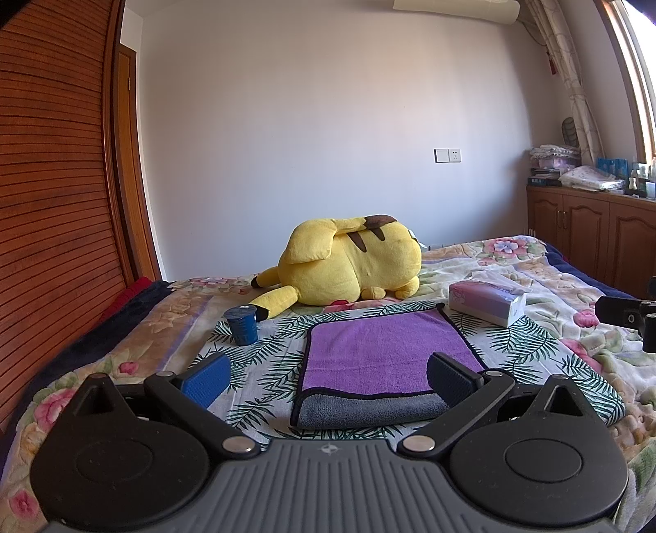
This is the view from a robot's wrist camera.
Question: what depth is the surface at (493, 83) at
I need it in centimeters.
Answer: 143.3 cm

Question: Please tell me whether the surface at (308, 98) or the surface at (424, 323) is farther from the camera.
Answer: The surface at (308, 98)

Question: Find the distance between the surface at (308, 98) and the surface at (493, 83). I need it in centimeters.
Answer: 119.6 cm

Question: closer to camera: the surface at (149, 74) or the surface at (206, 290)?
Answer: The surface at (206, 290)

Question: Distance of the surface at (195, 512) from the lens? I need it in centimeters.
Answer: 3.8 cm

